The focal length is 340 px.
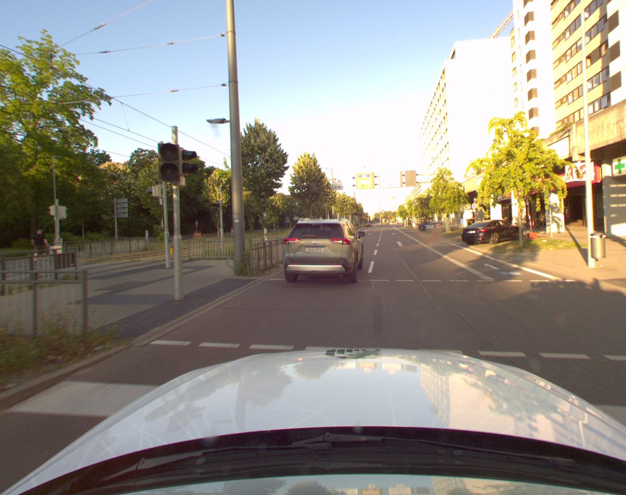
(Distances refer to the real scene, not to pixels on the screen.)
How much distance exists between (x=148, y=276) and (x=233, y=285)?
3984 mm

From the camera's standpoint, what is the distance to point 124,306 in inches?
288

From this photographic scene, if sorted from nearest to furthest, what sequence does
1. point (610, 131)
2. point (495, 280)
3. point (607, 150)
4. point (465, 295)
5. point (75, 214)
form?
1. point (465, 295)
2. point (495, 280)
3. point (610, 131)
4. point (607, 150)
5. point (75, 214)

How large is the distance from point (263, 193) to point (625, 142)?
20.1m

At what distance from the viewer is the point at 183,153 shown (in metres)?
7.48

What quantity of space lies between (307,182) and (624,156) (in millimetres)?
20659

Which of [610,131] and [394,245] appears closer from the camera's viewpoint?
[610,131]

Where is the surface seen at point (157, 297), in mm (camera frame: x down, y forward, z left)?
(1065, 8092, 3394)

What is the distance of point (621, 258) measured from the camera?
10.9 meters

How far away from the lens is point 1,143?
32.5 meters

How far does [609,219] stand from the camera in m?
17.6

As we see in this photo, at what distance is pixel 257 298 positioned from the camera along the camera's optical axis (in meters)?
7.59

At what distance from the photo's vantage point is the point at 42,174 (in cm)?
3443

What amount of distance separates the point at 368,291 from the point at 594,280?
603 centimetres

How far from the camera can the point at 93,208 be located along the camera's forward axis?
3914 centimetres

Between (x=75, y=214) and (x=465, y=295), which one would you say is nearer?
(x=465, y=295)

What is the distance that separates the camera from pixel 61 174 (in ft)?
116

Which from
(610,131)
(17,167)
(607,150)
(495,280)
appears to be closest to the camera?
(495,280)

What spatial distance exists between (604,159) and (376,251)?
46.3ft

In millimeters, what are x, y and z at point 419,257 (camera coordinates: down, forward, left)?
(430, 15402, -4991)

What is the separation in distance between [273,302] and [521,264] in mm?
9533

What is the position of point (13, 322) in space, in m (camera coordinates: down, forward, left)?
(0.95, 5.07, 3.94)

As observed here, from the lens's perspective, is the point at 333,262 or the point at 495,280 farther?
the point at 495,280
